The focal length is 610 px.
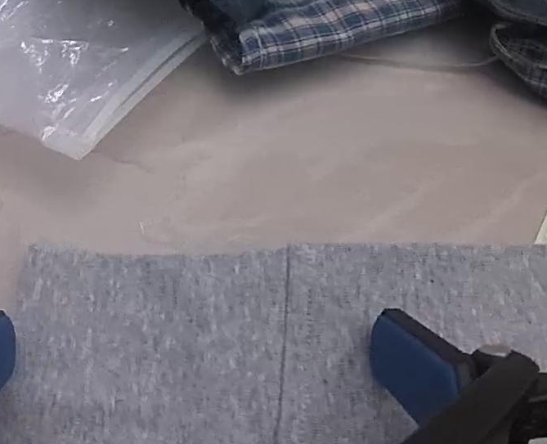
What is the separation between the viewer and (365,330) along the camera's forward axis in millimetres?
167

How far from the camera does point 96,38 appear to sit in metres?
0.205

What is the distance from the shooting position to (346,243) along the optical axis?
181 millimetres

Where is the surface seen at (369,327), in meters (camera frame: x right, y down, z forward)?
(0.027, 0.029, 0.168)

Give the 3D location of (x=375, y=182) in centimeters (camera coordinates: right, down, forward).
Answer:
(3.3, -1.2, 19.3)

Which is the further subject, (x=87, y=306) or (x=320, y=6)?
(x=320, y=6)

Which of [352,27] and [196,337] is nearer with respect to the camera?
[196,337]

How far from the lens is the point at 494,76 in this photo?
215 mm

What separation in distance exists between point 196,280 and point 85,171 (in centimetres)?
5.8

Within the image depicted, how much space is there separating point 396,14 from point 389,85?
2.6 centimetres

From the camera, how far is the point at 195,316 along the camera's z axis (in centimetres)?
16.9

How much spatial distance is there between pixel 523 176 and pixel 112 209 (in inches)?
5.36

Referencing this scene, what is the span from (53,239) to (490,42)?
0.167 m

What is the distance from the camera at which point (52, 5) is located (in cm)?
21.9

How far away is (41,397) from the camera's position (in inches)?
6.10

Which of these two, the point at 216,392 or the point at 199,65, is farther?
the point at 199,65

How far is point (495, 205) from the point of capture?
188 millimetres

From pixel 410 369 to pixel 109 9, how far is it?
170 mm

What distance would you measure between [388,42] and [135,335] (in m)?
0.142

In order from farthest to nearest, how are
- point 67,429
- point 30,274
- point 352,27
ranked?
1. point 352,27
2. point 30,274
3. point 67,429

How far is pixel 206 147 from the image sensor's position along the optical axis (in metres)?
0.201

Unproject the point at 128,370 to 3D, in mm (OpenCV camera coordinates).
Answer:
(-39, 41, 160)

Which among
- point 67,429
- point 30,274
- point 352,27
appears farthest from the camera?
point 352,27
